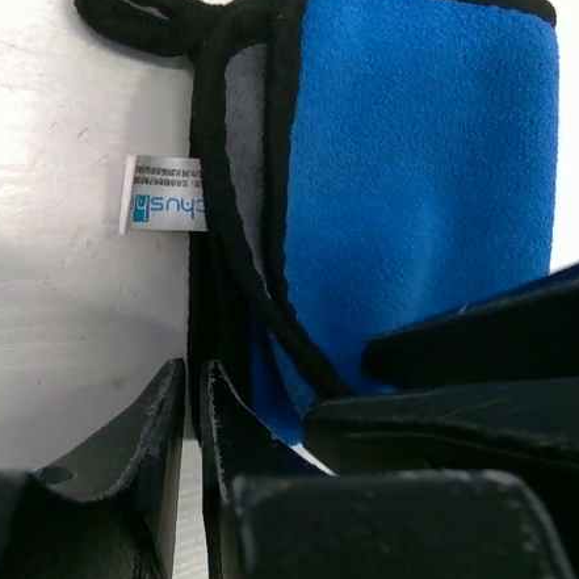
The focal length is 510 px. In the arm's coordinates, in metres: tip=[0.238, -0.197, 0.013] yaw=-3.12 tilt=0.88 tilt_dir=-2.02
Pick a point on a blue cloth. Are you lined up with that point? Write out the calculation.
Blue cloth: pixel (426, 129)
Where the gripper would land if lowered vertically: (194, 368)
Error right in the image ≈ 0.073 m
Error up in the image ≈ 0.073 m
Image right, in the arm's axes = (cos(yaw), sin(yaw)) = (cos(-3.12), sin(-3.12)) = (-1.000, -0.022)
Image up, in the arm's axes = (-sin(yaw), cos(yaw)) = (0.022, -1.000)
Move = error right × image right + error up × image up = 0.073 × (-1.000, -0.022) + 0.073 × (0.022, -1.000) = (-0.071, -0.075) m
Target = tip + move = (0.238, -0.197) + (-0.071, -0.075) = (0.167, -0.272) m
Distance to move = √((-0.071)² + (-0.075)²) = 0.103 m
Lined up (within 0.02 m)? 0.103 ≥ 0.02, so no
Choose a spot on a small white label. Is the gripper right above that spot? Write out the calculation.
Small white label: pixel (163, 187)
Where the gripper would land if lowered vertically: (194, 368)
Error right in the image ≈ -0.009 m
Error up in the image ≈ 0.052 m
Image right, in the arm's axes = (cos(yaw), sin(yaw)) = (cos(-3.12), sin(-3.12)) = (-1.000, -0.022)
Image up, in the arm's axes = (-sin(yaw), cos(yaw)) = (0.022, -1.000)
Move = error right × image right + error up × image up = -0.009 × (-1.000, -0.022) + 0.052 × (0.022, -1.000) = (0.010, -0.052) m
Target = tip + move = (0.238, -0.197) + (0.010, -0.052) = (0.248, -0.249) m
Distance to move = √(0.010² + (-0.052)²) = 0.053 m
Lined up (within 0.02 m)? 0.053 ≥ 0.02, so no
